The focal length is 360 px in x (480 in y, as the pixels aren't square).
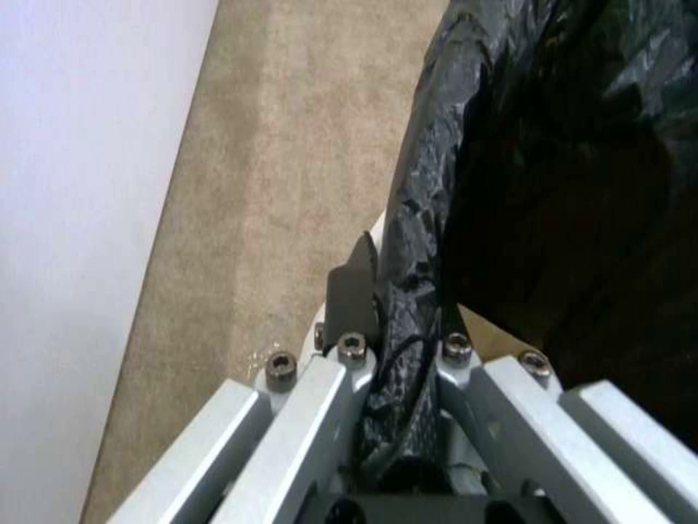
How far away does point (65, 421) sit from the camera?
37.0 centimetres

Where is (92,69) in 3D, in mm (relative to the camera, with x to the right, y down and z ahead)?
(-302, -170, 414)

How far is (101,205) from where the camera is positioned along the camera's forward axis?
1.408 ft

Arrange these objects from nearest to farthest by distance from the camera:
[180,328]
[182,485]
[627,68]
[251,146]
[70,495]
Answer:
[182,485], [627,68], [70,495], [180,328], [251,146]

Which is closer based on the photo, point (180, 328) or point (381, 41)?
point (180, 328)

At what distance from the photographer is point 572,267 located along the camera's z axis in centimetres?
20.0

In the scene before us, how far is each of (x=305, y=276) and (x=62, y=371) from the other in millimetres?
324

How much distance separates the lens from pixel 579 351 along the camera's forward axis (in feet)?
0.702

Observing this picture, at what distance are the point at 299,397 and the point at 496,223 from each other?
0.498 ft

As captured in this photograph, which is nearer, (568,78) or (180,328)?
(568,78)

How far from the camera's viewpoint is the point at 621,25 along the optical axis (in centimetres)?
14.0

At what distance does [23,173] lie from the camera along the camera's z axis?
31.5cm

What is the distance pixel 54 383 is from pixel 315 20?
84.9cm

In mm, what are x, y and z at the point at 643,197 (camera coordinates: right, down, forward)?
(141, -23, 169)

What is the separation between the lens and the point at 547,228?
194 mm

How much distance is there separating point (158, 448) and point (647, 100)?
1.749 ft

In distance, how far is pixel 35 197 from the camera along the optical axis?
32.9cm

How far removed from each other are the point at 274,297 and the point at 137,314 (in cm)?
20.4

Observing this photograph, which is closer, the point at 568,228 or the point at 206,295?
the point at 568,228

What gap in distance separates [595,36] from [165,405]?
0.529m

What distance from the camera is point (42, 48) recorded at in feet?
1.112

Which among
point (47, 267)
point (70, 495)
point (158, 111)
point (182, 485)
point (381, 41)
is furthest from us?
point (381, 41)

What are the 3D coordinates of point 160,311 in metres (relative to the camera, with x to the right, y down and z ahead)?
(-0.288, 0.056, 0.538)
